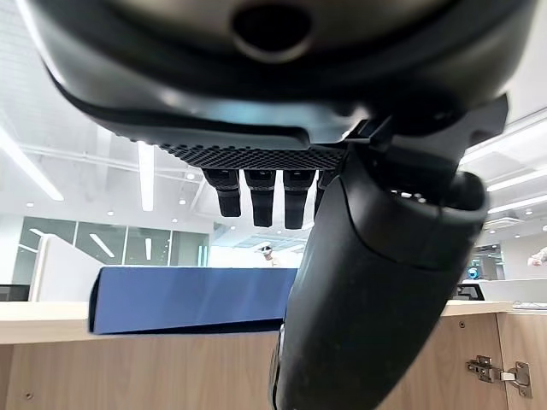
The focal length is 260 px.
Q: In terms of distance from the camera, does the spot at pixel x=258, y=295 exceed the spot at pixel x=303, y=348? Write 1 for yes and 0 for no.
A: 1
Q: is the spot at pixel x=48, y=29 closer than 2 cm to the camera
Write 1 for yes and 0 for no.
A: 0
Q: Checking: how far is the spot at pixel x=173, y=135 from my camera right now? Measure in centimeters. Just the number.
A: 6.5
Q: What's the camera depth reading for the spot at pixel x=123, y=288? Measure in centimeters. Just the number.
A: 14.8
